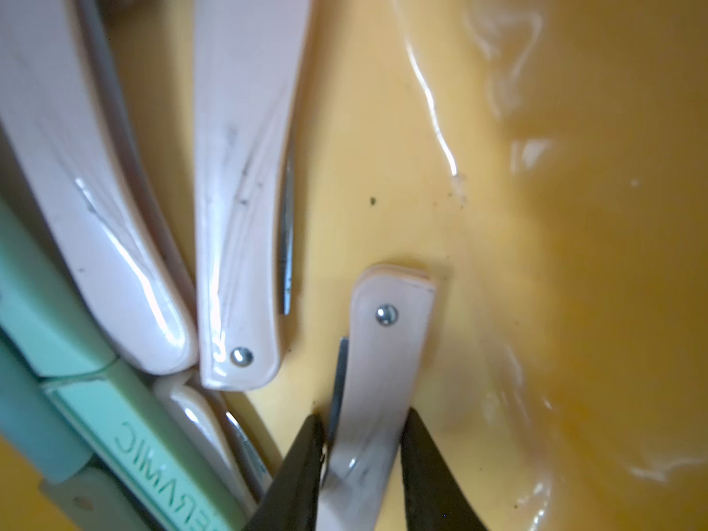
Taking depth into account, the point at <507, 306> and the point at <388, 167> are 5.1 centimetres apart.
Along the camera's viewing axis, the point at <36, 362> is 7.1 centimetres out.
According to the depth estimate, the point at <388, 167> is 7.4 centimetres from the camera.
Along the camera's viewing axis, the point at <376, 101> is 6.9 centimetres out.
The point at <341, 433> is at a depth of 8.7 centimetres.
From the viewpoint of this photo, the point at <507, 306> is 8.7 centimetres away.
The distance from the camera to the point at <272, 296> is 7.5 centimetres.
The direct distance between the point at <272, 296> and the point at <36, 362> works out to 5.7 centimetres.
